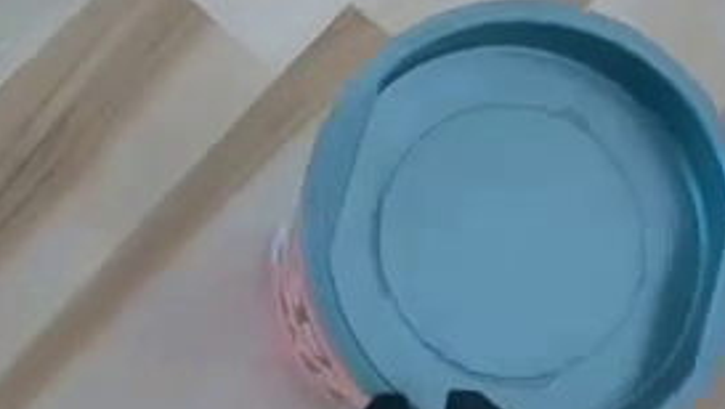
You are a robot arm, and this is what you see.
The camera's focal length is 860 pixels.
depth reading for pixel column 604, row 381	9.8 centimetres.
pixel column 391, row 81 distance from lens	10.0 centimetres.
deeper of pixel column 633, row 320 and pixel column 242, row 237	Pixel column 242, row 237.
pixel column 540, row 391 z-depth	9.6 centimetres.
